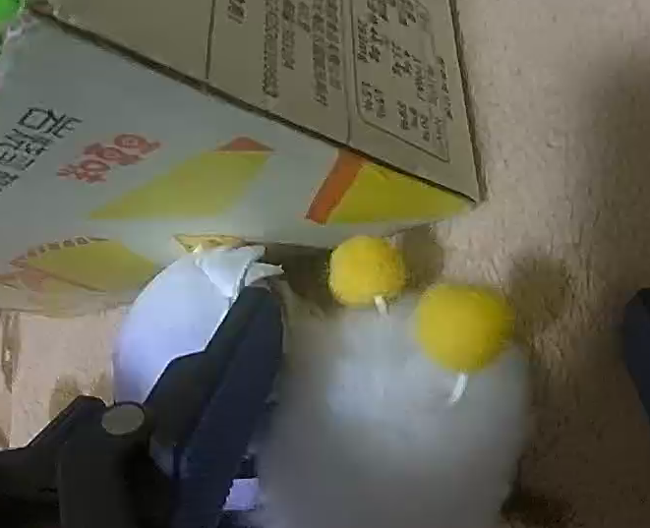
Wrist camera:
The range from the camera to the fluffy white toy at pixel (394, 452) is 116 millimeters.
The depth of the point at (625, 49) is 117 millimeters.
The point at (143, 141) appears at a camera distance of 95 millimeters.
Measured from the camera, the point at (346, 175) is 115 millimeters away.
Seen from the camera, the point at (312, 441) lies at a depth of 120 millimeters.
The fluffy white toy at pixel (394, 452) and the point at (527, 447) sit about 30 millimeters from each other.
The point at (643, 259) appears at a camera distance of 110 millimeters.
